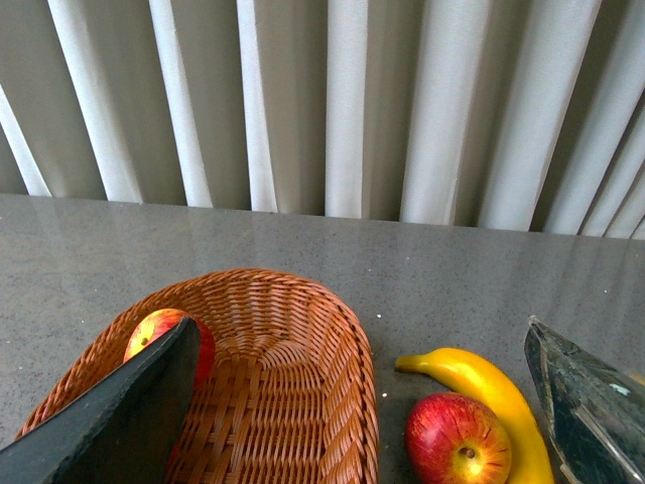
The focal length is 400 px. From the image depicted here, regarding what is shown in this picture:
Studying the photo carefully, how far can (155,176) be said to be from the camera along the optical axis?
734mm

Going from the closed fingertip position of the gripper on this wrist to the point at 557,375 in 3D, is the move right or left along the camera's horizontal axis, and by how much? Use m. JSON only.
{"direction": "right", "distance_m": 0.041}

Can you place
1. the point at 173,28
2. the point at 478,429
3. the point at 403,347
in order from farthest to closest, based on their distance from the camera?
1. the point at 173,28
2. the point at 403,347
3. the point at 478,429

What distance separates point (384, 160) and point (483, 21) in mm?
234

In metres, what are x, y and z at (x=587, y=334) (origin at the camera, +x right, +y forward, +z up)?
(0.303, 0.455, -0.098)

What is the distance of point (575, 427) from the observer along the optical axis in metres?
0.080

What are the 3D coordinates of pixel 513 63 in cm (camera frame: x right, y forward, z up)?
(27.2, 56.5, 26.2)

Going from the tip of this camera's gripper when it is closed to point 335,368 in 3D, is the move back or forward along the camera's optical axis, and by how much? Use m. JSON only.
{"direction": "forward", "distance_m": 0.257}

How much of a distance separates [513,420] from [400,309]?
191 mm

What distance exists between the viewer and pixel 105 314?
0.481 m

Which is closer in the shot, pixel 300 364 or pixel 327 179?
pixel 300 364

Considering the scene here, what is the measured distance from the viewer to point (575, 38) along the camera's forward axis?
19.84 inches

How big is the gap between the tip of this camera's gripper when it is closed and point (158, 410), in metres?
0.048

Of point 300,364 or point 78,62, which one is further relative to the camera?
point 78,62

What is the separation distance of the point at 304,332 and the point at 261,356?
0.162ft

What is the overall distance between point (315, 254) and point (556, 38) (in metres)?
0.426

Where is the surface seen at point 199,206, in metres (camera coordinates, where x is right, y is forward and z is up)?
(-0.219, 0.719, 0.075)

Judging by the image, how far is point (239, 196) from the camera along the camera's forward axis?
732 mm

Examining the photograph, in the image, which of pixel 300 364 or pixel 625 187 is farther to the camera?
pixel 625 187

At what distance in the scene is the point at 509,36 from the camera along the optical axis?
547mm

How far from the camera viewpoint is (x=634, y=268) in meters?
0.574

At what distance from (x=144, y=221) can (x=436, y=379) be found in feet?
1.773

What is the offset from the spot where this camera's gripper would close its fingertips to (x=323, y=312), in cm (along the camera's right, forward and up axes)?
(-0.8, 28.9, -4.0)

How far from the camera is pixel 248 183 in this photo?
2.387 feet

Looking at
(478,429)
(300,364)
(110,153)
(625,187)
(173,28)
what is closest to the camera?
(478,429)

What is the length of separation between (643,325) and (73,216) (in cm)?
86.2

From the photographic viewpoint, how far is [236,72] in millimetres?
623
